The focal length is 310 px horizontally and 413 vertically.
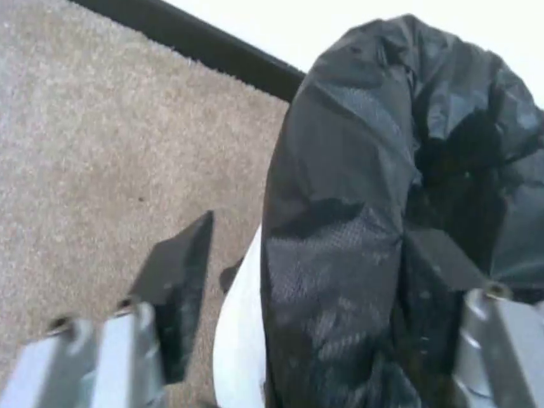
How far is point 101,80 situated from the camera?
430mm

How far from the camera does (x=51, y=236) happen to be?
1.130ft

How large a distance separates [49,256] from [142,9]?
11.42 inches

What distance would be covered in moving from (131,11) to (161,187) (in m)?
0.214

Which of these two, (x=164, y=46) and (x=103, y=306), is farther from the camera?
(x=164, y=46)

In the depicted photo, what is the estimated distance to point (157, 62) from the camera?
472mm

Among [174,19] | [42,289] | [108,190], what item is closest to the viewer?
[42,289]

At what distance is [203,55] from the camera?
0.495 meters

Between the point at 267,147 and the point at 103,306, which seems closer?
the point at 103,306

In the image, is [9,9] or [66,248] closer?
[66,248]

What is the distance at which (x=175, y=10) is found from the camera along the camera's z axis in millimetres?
450

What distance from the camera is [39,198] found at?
1.159 ft

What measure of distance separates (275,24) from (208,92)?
13.0 centimetres

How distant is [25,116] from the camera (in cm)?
37.7

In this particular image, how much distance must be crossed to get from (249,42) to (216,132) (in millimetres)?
116

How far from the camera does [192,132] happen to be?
456 millimetres

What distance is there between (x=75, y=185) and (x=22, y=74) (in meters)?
0.137

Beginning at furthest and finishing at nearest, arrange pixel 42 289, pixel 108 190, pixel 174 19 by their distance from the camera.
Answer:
pixel 174 19 → pixel 108 190 → pixel 42 289

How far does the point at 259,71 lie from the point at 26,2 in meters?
0.337

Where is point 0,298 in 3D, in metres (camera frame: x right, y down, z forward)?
(-0.277, 0.072, 0.309)

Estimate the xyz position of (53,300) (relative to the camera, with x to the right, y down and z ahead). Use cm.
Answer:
(-23.4, 7.7, 32.4)

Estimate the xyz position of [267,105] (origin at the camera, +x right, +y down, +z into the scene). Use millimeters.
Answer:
(-7, -126, 525)

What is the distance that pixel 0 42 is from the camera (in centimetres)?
39.5
